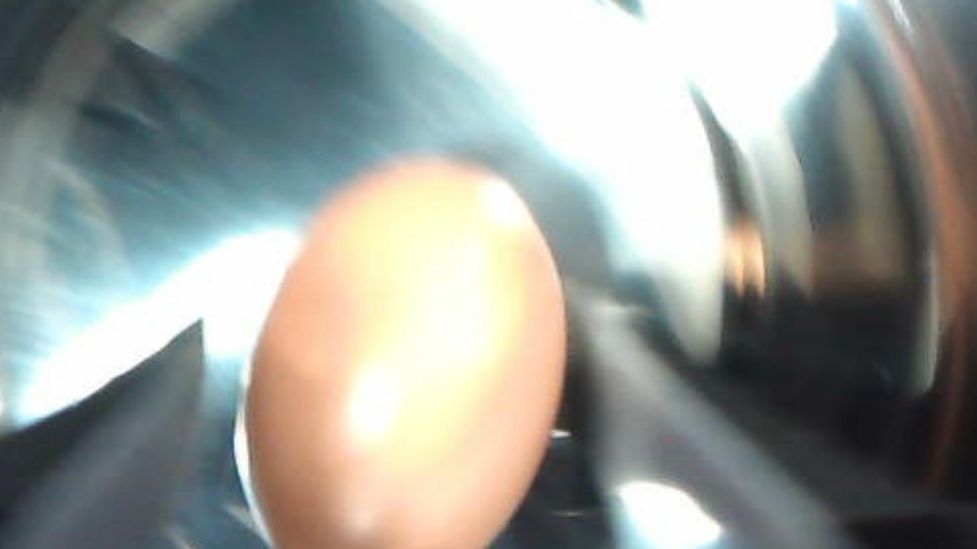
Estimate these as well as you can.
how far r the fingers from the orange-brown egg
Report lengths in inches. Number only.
0.3
